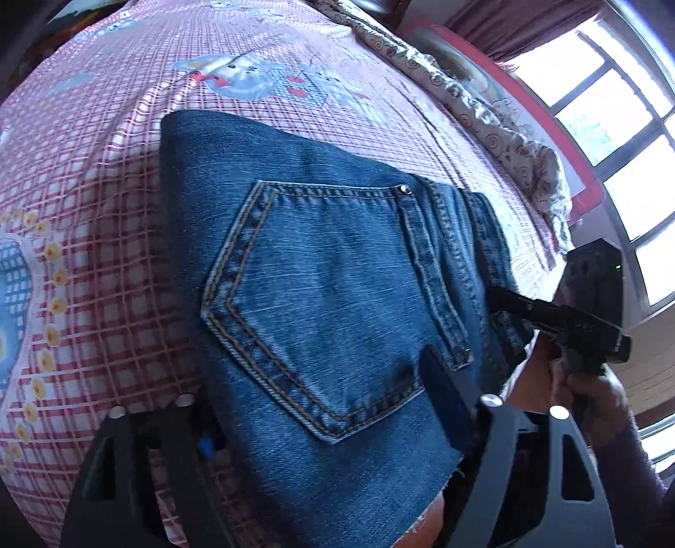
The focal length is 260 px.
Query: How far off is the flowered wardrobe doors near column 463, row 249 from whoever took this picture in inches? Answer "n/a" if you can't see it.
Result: n/a
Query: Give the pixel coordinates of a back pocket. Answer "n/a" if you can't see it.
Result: column 321, row 304
